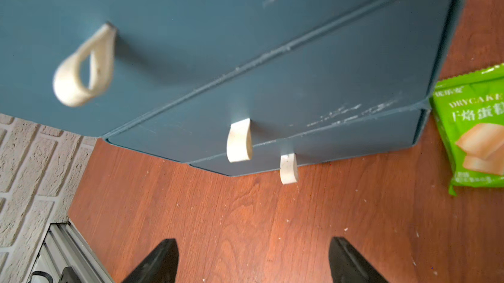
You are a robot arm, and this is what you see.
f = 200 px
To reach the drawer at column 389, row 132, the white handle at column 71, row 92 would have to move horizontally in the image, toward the right.
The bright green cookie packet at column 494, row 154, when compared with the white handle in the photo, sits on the right.
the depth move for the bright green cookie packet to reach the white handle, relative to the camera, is closer
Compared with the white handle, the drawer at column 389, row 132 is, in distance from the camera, farther.
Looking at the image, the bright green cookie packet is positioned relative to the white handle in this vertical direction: down.
